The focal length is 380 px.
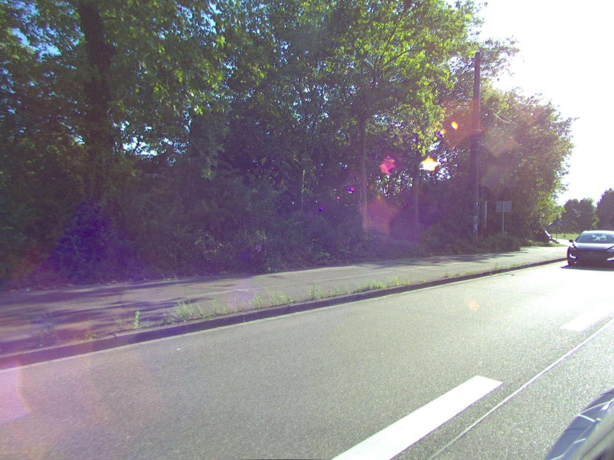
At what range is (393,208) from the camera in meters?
29.0

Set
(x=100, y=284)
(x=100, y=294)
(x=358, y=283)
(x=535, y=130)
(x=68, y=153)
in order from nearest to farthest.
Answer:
(x=100, y=294), (x=100, y=284), (x=358, y=283), (x=68, y=153), (x=535, y=130)

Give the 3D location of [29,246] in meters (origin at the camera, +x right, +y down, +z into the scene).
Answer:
(-5.70, 0.33, 7.50)

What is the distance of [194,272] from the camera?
9599 mm

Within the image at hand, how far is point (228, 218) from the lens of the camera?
11.2 meters

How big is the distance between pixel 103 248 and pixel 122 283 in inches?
63.5

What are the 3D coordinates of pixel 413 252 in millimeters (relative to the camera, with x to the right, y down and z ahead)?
(4679, 944, 17080)

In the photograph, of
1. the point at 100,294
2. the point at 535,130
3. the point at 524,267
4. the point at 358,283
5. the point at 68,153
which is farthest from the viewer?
the point at 535,130

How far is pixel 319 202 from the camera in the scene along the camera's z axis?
24614 mm

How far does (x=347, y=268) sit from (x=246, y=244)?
3250 mm

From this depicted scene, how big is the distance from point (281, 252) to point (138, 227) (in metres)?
4.36

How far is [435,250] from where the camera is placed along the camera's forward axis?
18551 millimetres

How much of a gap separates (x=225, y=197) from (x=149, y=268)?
4.94m

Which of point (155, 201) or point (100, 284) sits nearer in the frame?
point (100, 284)

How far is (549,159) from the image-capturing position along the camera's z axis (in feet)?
115

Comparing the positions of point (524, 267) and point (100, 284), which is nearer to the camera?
point (100, 284)

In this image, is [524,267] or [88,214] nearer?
[88,214]

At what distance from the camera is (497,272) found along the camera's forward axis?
13396 millimetres

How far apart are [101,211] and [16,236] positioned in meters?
1.73

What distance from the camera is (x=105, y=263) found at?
8.30 m

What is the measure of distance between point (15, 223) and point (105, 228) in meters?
1.82

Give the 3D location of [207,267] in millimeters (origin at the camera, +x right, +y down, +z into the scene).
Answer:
(-2647, 960, 9964)

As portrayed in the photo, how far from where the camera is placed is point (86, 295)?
6.76 m
